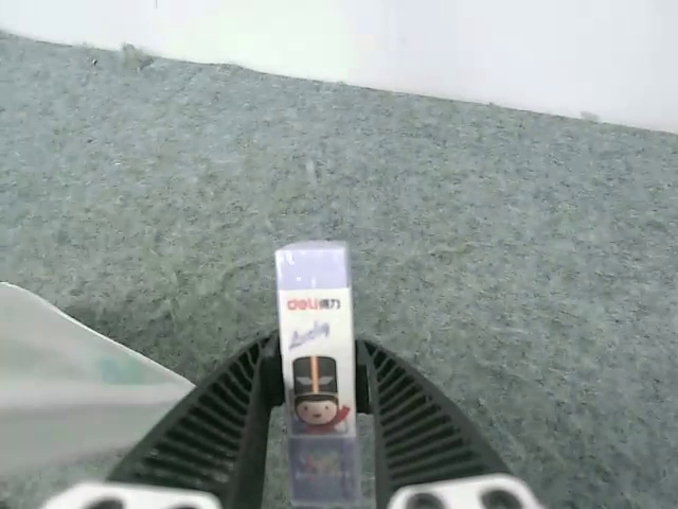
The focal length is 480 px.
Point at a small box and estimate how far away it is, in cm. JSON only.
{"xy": [315, 351], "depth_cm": 12.0}
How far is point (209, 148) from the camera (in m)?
0.394
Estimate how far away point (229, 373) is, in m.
0.111
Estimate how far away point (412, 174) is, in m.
0.379
